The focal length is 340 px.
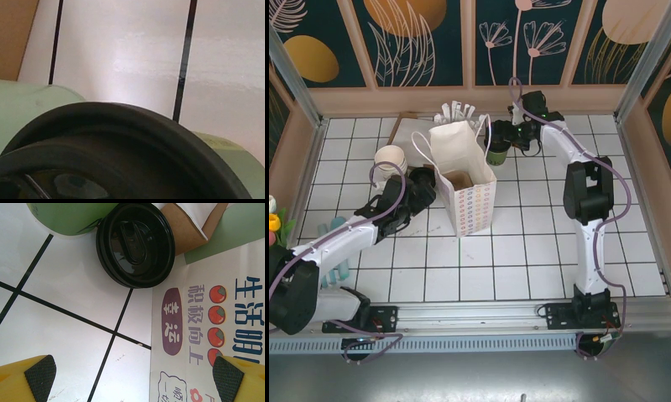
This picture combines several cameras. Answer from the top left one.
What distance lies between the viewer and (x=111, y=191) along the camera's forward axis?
6.4cm

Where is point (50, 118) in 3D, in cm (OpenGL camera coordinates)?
(-2.2, -0.5, -8.7)

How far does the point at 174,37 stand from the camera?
195 millimetres

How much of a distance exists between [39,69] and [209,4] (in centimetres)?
12.9

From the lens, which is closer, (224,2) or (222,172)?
(222,172)

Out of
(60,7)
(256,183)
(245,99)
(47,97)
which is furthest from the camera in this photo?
(60,7)

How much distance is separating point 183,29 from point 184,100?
0.040 m

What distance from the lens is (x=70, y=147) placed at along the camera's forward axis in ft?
0.233

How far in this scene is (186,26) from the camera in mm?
192

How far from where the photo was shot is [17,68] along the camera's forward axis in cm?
25.5

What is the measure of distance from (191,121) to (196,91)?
16 millimetres

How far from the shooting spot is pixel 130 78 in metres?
0.208

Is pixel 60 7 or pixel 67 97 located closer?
pixel 67 97

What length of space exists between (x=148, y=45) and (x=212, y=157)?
140 mm

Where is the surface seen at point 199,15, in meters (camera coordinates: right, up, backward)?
(0.036, 0.046, -0.188)

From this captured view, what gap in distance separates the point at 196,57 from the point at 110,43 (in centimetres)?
5.8

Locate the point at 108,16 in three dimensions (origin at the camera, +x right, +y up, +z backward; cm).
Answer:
(-1.5, 5.3, -21.9)

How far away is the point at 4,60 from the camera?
24.2 centimetres

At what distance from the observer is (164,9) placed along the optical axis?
199 millimetres

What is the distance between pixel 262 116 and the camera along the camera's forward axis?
169mm

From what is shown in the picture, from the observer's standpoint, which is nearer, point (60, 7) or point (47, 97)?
point (47, 97)

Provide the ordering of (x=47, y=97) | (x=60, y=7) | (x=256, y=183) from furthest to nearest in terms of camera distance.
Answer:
1. (x=60, y=7)
2. (x=47, y=97)
3. (x=256, y=183)
